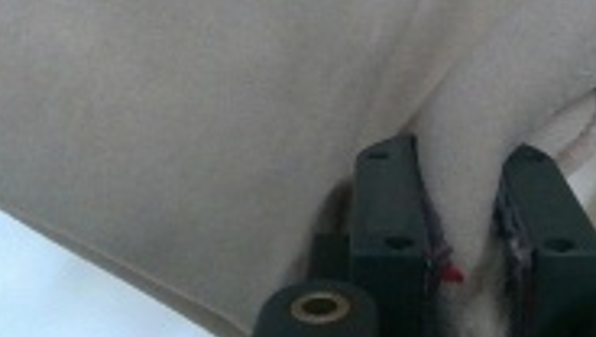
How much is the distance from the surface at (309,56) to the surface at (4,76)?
5 cm
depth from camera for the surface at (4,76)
11 cm
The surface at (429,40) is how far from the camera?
12 cm
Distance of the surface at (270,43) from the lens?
12 cm
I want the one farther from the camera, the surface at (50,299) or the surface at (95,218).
the surface at (50,299)
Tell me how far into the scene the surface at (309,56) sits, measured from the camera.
12 cm
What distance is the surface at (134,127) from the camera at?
11 cm
